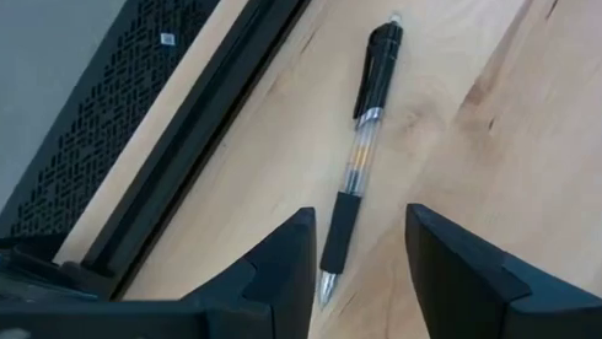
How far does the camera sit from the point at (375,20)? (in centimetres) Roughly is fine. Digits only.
20

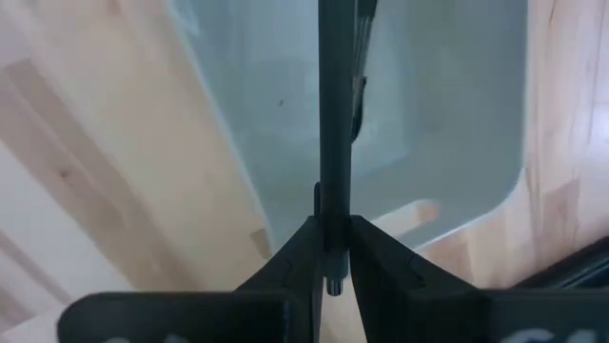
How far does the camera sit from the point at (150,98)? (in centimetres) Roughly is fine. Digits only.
18

